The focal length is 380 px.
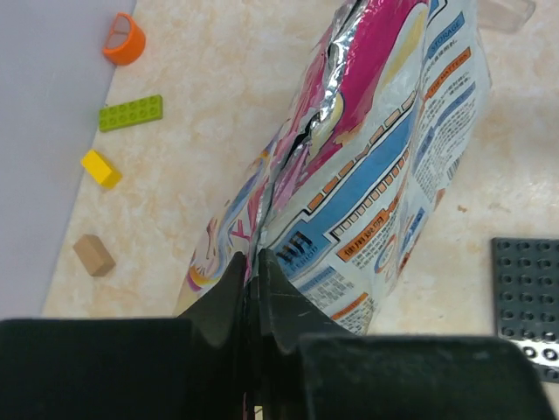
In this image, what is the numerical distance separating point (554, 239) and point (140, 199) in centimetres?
46.0

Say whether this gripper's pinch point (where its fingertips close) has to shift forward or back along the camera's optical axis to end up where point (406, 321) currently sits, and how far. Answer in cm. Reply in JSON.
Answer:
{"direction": "forward", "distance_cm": 23.9}

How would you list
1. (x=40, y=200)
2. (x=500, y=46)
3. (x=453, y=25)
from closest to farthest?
(x=453, y=25), (x=500, y=46), (x=40, y=200)

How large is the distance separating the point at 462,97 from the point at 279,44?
1.008ft

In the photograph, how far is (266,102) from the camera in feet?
1.545

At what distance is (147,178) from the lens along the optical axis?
0.488m

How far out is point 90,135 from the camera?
0.517 meters

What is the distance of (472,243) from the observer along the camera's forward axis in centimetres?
38.9

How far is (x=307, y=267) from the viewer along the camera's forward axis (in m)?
0.163

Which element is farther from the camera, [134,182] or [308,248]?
[134,182]

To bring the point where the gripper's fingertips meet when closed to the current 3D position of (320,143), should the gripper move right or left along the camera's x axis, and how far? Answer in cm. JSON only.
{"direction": "right", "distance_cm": 2.3}

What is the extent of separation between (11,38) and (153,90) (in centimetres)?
17.2

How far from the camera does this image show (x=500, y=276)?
369 millimetres

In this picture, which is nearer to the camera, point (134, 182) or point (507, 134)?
point (507, 134)

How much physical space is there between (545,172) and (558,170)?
0.037 feet

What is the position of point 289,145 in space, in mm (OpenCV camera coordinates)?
(3, -21, 124)

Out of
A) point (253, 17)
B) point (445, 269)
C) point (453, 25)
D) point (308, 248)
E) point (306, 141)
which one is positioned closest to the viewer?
point (306, 141)

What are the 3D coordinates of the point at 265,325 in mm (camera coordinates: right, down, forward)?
(-3, 24, 77)

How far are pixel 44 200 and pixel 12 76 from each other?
15.3 centimetres

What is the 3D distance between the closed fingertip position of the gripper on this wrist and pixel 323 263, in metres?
0.034

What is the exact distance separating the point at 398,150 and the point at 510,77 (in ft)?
1.121

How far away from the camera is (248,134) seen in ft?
1.535

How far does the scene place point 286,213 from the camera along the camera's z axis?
0.137 meters

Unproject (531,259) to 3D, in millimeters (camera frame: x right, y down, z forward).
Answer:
(236, 46, 367)

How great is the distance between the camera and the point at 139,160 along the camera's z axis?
49.7 centimetres

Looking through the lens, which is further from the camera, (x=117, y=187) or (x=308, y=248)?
(x=117, y=187)

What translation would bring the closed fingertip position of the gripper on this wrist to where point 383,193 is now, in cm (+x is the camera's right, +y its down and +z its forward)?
(5.3, -2.6, 1.5)
